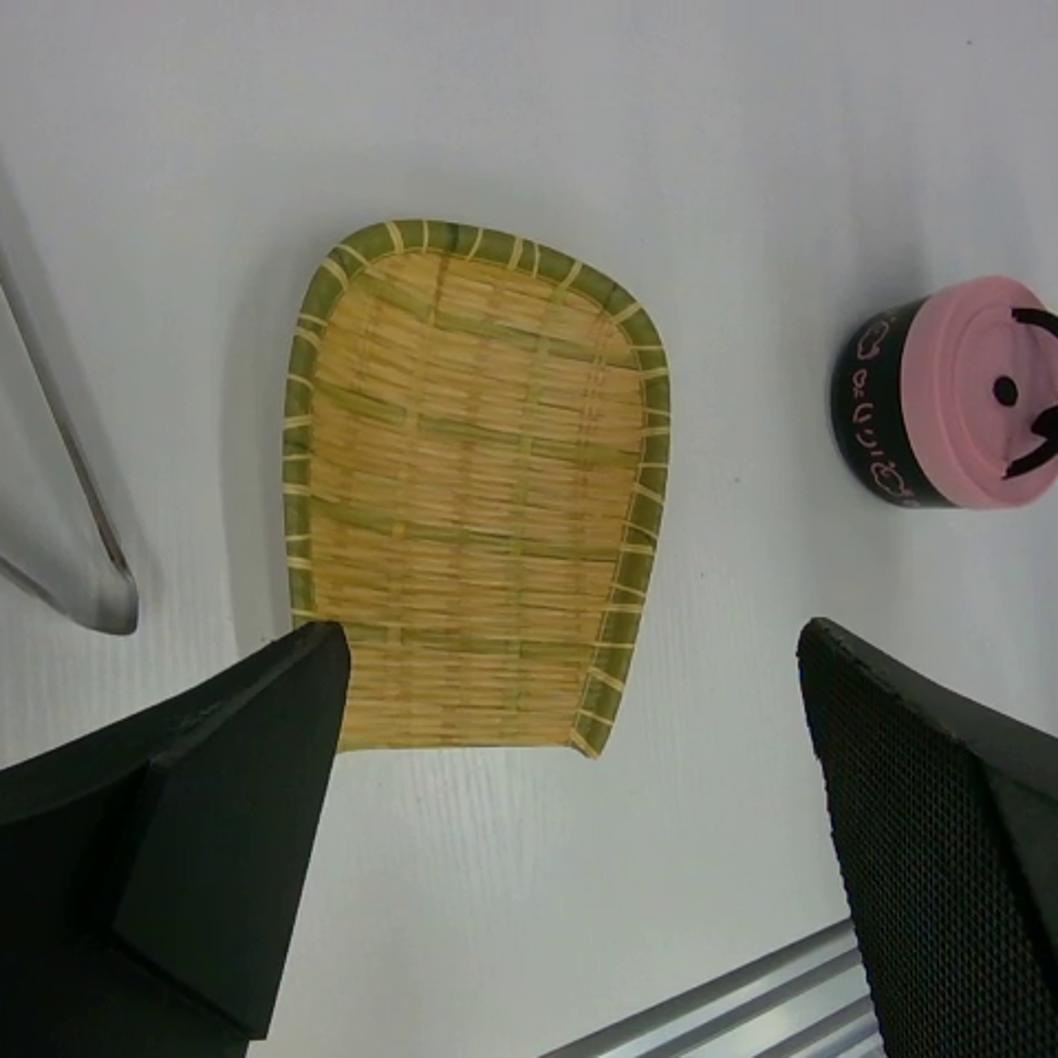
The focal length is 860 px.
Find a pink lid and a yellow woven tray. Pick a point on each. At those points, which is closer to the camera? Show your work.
Pink lid: pixel (968, 417), depth ~ 43.3 cm
Yellow woven tray: pixel (477, 397), depth ~ 37.0 cm
Depths: 37.0 < 43.3
Closer: yellow woven tray
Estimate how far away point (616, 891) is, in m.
0.407
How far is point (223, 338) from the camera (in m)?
0.326
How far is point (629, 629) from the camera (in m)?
0.375
